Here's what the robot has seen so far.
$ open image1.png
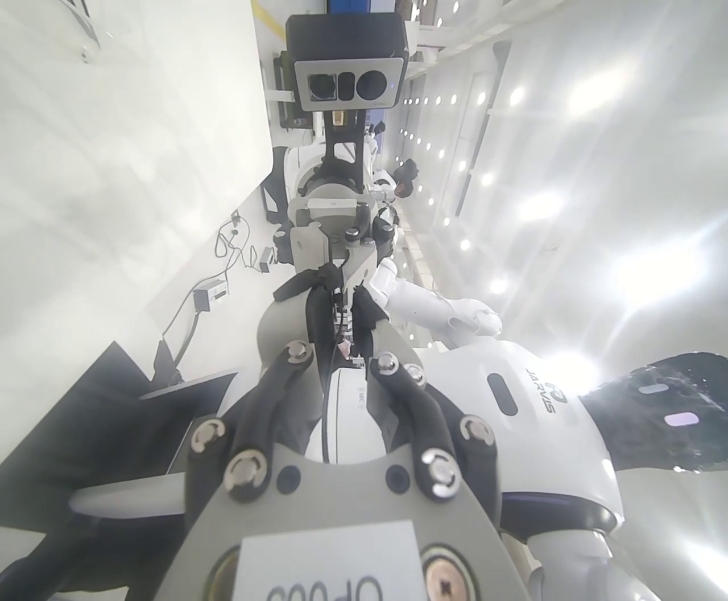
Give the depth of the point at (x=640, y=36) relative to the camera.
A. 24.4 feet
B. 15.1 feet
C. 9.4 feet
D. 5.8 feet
C
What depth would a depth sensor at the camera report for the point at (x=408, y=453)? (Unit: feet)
0.2 feet.
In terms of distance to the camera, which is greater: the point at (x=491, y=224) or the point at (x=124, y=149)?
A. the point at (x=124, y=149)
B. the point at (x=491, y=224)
B
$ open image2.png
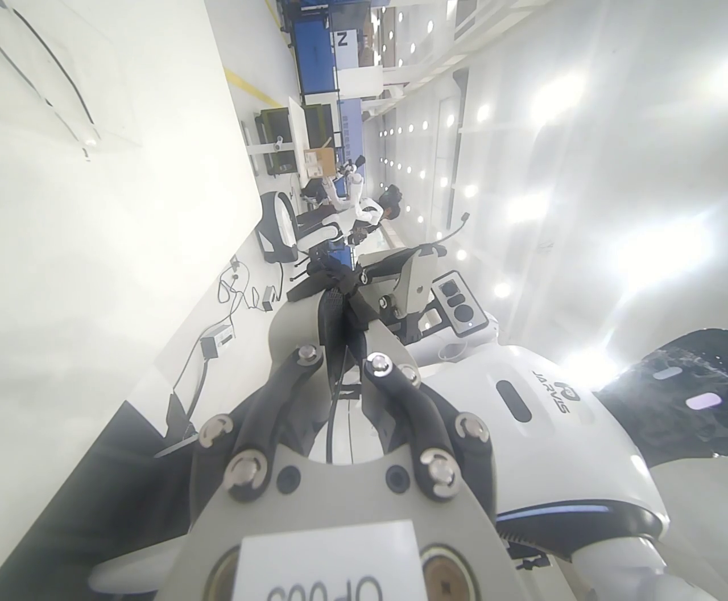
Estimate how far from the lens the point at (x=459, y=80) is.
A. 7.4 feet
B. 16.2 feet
B
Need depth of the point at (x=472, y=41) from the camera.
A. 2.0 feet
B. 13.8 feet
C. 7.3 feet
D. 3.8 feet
B
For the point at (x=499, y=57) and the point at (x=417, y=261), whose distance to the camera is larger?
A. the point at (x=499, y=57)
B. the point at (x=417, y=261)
A
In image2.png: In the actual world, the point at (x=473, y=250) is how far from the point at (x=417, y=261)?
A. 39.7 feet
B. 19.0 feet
B
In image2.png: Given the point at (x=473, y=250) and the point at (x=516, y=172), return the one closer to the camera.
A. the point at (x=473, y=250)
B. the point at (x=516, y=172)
B
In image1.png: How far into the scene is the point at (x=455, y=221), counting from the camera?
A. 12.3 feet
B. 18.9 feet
B
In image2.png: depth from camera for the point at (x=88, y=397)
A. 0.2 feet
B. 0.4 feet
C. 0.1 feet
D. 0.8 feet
D
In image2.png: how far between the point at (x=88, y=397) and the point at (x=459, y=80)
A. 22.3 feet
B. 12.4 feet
A
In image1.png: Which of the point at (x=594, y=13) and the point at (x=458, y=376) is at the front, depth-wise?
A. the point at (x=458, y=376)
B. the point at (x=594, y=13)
A
